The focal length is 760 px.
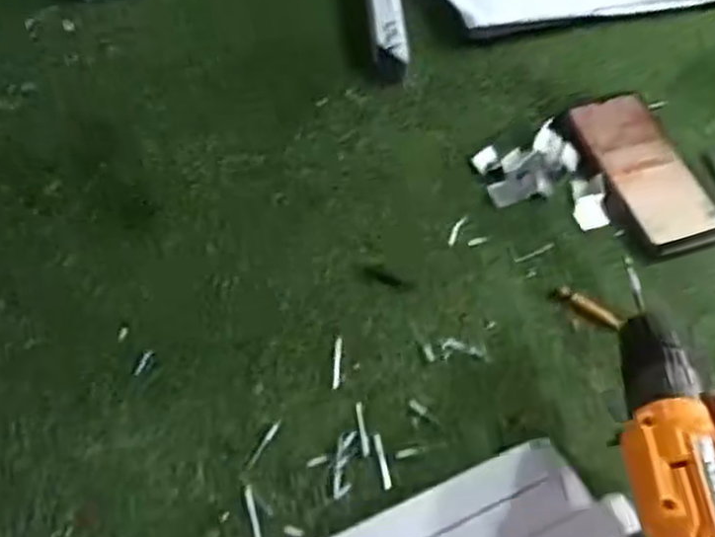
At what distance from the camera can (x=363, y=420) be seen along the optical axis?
532mm

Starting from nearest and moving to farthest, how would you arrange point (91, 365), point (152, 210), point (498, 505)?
point (498, 505) < point (91, 365) < point (152, 210)

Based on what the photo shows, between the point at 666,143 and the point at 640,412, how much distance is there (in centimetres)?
30.8

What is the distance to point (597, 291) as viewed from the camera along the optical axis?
0.591m

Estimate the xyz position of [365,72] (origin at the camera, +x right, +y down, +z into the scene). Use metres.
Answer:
(0.008, -0.180, 0.696)

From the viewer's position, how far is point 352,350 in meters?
0.560

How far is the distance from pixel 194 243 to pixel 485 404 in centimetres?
25.2

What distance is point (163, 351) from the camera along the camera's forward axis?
1.790ft

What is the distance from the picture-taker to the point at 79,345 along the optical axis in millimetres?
545

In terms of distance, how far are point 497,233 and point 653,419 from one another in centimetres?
22.0

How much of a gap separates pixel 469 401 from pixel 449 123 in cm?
25.3

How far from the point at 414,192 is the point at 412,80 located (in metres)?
0.125

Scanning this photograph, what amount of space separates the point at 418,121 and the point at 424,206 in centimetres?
9.1

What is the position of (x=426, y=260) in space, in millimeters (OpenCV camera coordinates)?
(54, -7, 598)

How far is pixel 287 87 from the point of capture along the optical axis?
682 millimetres

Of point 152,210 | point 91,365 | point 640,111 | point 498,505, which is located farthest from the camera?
point 640,111

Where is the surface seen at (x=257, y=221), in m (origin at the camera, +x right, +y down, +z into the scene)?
(-0.081, -0.038, 0.611)

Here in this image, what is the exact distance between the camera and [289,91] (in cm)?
67.9

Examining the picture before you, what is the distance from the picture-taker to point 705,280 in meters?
0.602

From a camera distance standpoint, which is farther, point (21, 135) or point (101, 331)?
point (21, 135)

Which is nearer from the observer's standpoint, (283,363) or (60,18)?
(283,363)

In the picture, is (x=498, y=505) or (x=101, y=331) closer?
(x=498, y=505)

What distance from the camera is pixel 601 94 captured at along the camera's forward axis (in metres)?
0.688
